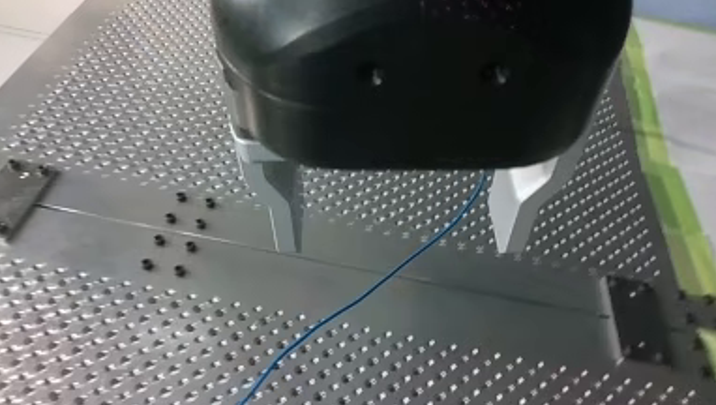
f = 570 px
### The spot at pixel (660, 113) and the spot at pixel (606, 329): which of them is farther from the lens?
the spot at pixel (660, 113)

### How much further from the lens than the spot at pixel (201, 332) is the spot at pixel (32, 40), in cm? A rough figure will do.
roughly 139 centimetres

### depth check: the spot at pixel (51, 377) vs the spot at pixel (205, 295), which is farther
the spot at pixel (205, 295)

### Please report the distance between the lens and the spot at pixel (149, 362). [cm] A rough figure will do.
roughly 46 centimetres

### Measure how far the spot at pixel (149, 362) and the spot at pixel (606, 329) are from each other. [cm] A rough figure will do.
roughly 42 centimetres

